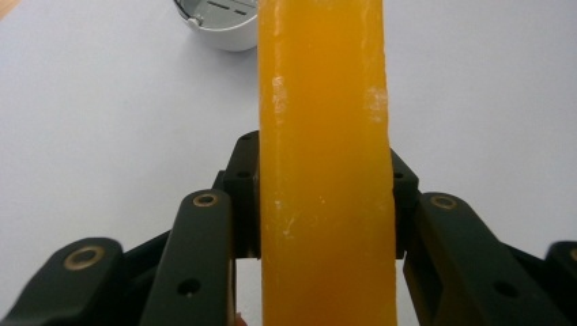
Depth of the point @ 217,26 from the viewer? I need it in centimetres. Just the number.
21.1

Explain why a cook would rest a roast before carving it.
Resting lets the juices settle back into the meat so fewer run out when it is cut.

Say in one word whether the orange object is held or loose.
Held

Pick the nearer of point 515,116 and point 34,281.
point 34,281

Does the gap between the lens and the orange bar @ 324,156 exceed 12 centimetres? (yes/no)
no

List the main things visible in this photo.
Orange bar, black gripper, round white object, white surface

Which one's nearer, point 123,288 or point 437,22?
point 123,288

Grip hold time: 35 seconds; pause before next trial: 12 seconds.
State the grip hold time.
35 seconds

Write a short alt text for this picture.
A black gripper holds a waxy orange bar above a white surface, with a round white object behind it.

